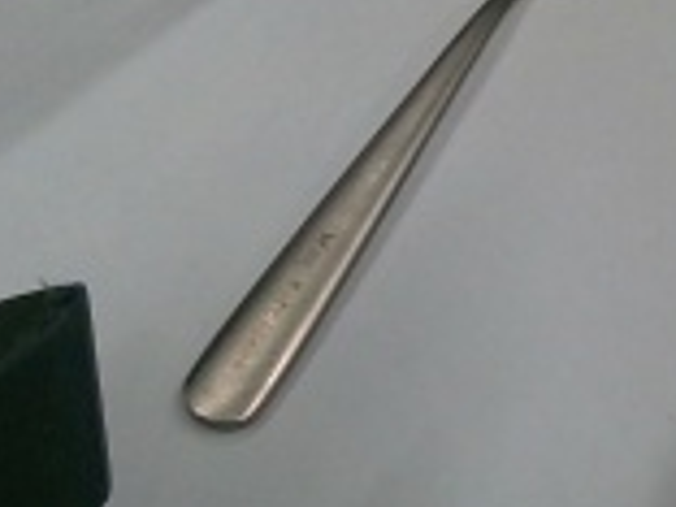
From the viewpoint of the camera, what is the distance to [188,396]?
0.492 feet

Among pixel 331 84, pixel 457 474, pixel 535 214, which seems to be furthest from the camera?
pixel 331 84

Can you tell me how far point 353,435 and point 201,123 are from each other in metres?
0.074

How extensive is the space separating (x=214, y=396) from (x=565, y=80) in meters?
0.104

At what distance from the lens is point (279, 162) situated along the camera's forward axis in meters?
0.184

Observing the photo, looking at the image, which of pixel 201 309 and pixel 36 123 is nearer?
pixel 201 309

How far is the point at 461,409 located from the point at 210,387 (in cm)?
4.0

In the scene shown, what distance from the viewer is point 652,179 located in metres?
0.183

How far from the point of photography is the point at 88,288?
0.165 m

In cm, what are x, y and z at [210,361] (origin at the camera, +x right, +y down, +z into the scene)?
(-1.9, 1.7, 15.3)

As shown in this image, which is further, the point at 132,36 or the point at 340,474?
the point at 132,36

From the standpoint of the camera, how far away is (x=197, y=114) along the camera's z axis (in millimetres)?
191

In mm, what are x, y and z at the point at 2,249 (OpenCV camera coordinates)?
(-56, -1, 170)

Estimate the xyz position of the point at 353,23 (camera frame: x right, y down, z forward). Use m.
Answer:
(0.004, -0.051, 0.210)

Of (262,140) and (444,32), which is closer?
(262,140)

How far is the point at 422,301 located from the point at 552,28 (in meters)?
0.084

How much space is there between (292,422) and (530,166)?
7.2cm

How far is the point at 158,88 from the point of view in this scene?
0.195m

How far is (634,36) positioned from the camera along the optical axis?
21.0 cm

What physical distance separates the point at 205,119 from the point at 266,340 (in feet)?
0.180

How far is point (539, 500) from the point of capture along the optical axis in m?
0.140

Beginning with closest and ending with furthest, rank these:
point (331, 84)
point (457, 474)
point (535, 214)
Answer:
point (457, 474) < point (535, 214) < point (331, 84)

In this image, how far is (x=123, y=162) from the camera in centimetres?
18.3
